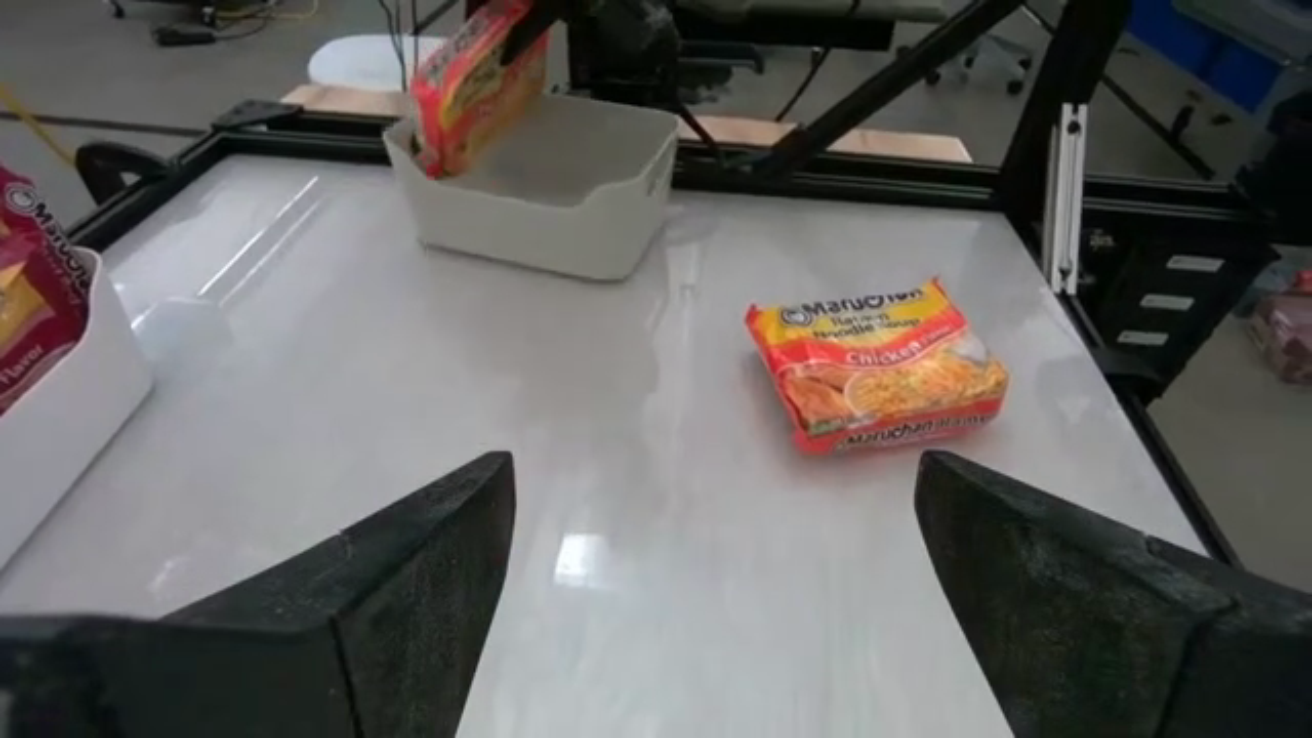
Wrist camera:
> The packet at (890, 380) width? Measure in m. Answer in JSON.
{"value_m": 0.124}
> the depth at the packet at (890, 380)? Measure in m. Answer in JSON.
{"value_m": 0.374}
